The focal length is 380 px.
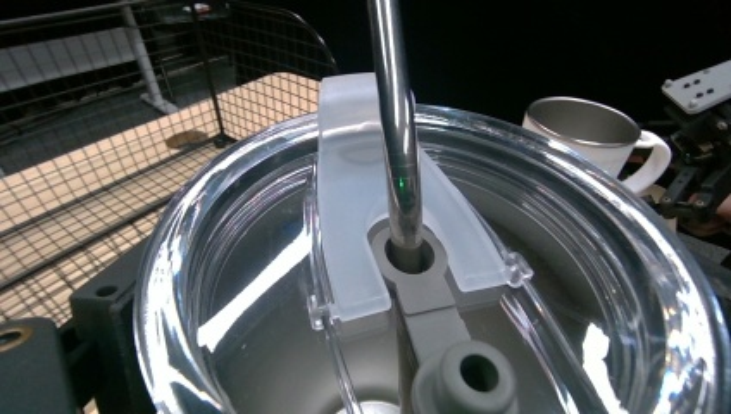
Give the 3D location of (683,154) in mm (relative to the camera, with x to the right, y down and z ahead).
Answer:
(283, -47, 331)

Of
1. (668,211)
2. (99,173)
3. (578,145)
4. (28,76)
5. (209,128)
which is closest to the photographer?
(578,145)

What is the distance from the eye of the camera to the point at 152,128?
497mm

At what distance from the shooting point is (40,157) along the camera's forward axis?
1.59 m

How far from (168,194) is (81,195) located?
82mm

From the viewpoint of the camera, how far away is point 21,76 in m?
1.59

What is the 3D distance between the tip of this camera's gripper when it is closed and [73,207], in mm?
388

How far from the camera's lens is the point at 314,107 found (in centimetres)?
54.4

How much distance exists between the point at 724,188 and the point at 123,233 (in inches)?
20.48

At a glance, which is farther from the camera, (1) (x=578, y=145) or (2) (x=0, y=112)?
(2) (x=0, y=112)

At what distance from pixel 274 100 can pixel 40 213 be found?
0.32m

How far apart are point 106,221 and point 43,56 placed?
6.035 ft

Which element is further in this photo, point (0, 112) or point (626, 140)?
point (0, 112)

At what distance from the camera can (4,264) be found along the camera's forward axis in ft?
1.01

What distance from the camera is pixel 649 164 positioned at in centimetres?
32.2

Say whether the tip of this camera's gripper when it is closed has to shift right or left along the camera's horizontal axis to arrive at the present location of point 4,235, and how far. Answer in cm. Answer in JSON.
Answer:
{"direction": "left", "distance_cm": 33.1}

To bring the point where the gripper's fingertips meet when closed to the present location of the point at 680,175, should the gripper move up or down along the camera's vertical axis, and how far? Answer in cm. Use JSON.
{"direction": "up", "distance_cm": 3.6}

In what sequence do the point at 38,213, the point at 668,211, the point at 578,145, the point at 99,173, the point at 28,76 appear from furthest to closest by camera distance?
the point at 28,76 > the point at 99,173 > the point at 38,213 > the point at 668,211 > the point at 578,145

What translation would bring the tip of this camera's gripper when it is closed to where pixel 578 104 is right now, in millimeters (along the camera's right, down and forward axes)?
(182, -100, 221)

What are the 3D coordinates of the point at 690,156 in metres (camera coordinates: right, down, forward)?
(0.284, -0.045, 0.325)

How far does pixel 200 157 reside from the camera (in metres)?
0.43

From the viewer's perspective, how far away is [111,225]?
345mm

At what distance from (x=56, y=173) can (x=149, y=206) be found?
0.15 m

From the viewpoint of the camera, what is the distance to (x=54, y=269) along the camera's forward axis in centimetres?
30.5

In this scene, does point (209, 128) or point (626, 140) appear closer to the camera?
point (626, 140)

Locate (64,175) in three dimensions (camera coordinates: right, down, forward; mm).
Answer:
(-334, -36, 412)

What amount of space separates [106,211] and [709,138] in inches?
21.67
